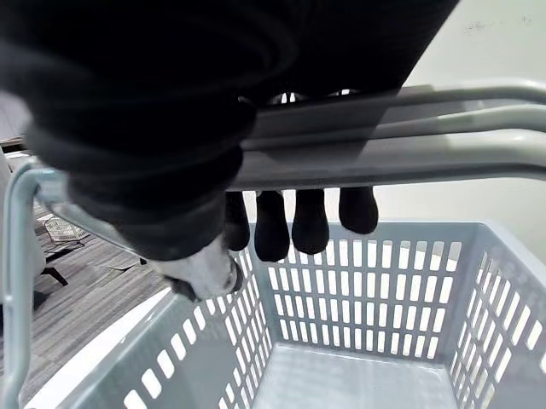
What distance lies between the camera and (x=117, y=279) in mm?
1406

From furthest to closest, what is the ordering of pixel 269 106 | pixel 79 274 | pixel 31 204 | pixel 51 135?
pixel 79 274 → pixel 31 204 → pixel 269 106 → pixel 51 135

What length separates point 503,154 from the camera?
0.220 feet

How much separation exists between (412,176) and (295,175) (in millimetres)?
35

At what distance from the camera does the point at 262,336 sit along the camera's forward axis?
32.4cm

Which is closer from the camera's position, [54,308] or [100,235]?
[100,235]

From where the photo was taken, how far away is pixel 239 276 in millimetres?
108

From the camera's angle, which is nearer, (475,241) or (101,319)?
(475,241)

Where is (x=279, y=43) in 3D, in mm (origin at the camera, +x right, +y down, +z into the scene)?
(2, -33, 49)

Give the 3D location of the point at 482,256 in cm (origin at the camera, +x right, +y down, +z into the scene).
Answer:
(18.5, 3.7, 22.0)

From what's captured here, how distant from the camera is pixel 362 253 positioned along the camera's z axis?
0.27 meters

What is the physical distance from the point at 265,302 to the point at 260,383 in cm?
8.9

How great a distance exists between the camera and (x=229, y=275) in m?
0.09

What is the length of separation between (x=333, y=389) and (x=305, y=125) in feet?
1.05

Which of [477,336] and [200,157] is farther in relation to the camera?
[477,336]

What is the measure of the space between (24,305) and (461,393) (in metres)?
0.35

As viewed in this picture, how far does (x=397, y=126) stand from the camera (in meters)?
0.07

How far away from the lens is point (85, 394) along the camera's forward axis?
12.5cm

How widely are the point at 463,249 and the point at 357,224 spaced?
194 millimetres

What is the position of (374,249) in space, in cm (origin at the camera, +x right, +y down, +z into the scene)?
(11.2, 3.6, 26.6)

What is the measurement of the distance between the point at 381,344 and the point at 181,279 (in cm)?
31.4

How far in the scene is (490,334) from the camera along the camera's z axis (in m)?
0.20

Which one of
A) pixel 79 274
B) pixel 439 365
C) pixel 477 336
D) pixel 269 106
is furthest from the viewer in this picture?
pixel 79 274
